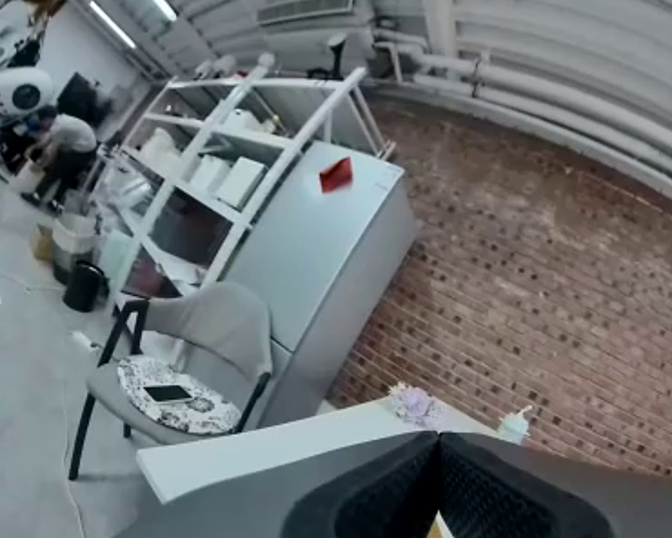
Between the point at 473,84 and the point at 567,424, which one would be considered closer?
the point at 567,424

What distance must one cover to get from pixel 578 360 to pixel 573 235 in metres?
0.759

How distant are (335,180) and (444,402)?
4.104 ft

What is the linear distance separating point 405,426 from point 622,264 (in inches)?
61.25

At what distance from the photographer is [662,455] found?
22.39 inches

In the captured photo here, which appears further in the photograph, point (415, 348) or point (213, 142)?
point (213, 142)

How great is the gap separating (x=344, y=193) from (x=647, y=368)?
1.851 m

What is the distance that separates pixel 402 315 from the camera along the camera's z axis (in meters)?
1.555

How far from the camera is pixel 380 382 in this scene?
149.1 cm

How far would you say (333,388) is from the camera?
1616mm

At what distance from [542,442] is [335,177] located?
1690 millimetres

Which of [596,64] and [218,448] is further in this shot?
[596,64]

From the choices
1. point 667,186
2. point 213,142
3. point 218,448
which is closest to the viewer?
point 218,448

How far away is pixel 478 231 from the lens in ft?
4.905

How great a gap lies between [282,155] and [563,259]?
1.632m

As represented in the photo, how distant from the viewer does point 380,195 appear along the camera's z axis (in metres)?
1.115

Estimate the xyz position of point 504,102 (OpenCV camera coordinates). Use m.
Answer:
(0.995, -1.135, 1.432)

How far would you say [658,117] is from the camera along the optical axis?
880 mm

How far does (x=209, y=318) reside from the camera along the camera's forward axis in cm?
112.4

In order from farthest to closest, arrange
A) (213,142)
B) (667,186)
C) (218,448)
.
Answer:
(213,142) → (667,186) → (218,448)

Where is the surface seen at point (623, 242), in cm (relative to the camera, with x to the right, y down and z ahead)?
(165.2, -21.6, 103.7)

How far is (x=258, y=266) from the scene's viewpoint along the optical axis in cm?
128.3

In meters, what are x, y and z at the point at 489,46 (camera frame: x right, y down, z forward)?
(0.959, -1.690, 1.523)
